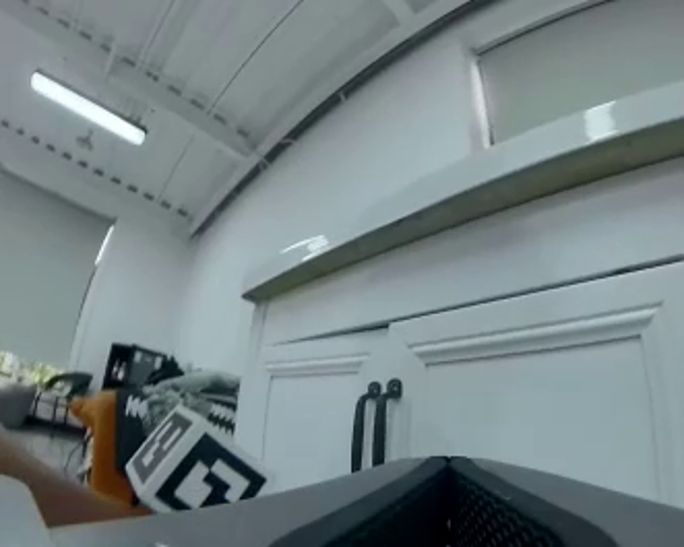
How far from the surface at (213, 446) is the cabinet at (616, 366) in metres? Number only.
0.276
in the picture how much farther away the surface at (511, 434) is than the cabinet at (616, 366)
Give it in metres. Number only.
0.044
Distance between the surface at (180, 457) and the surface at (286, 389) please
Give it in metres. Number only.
0.281
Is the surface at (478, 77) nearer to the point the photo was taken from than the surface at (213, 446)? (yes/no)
No.
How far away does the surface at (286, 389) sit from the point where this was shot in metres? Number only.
0.451
